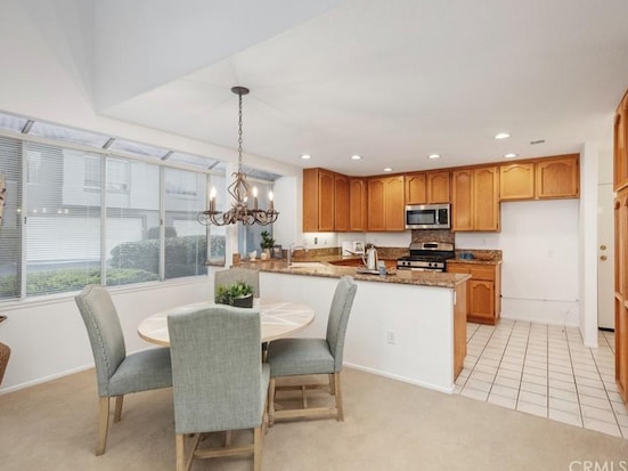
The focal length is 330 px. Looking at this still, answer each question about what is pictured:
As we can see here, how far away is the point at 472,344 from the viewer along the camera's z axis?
376 cm

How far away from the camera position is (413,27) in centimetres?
163

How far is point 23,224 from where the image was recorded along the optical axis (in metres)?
2.95

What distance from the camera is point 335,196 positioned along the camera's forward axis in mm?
5591

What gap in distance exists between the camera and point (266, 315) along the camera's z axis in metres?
2.41

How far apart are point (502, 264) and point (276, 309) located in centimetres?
397

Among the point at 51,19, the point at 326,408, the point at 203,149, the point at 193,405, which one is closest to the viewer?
the point at 193,405

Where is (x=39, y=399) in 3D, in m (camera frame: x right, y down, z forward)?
(-2.12, 1.27, 2.67)

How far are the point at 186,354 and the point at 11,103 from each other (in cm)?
249

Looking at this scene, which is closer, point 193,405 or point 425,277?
point 193,405

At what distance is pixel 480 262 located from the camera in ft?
15.0

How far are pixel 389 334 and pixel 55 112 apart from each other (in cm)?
340

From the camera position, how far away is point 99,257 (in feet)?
11.4

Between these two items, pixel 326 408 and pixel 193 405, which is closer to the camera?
pixel 193 405

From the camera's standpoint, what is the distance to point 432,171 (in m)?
5.23

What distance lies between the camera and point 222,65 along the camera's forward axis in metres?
2.05

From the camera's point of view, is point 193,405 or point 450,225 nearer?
point 193,405

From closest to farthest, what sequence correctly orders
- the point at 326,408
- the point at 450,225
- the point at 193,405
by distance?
the point at 193,405 → the point at 326,408 → the point at 450,225

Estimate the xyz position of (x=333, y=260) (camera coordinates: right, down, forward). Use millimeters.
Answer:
(323, 403, 5320)

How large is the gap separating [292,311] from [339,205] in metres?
3.42

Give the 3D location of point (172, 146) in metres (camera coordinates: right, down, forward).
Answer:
(-1.51, -0.95, 3.61)

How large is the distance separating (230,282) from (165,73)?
177cm

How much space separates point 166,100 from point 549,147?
4.15 m
